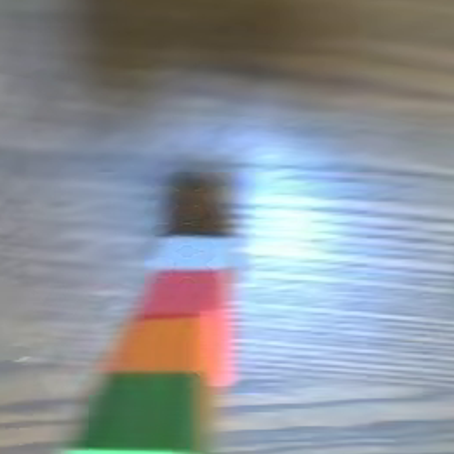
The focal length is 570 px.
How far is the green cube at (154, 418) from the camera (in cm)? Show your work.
Actual size ≈ 2.6 cm
Edge pixels: (87, 418), (204, 418)
Size in the image = 204 - 87 = 117 px
Depth = focal length · actual size / size in the image = 570 · 2.6 / 117 = 12.7 cm
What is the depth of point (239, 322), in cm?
22.3
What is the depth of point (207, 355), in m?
0.15
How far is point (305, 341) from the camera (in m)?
0.22
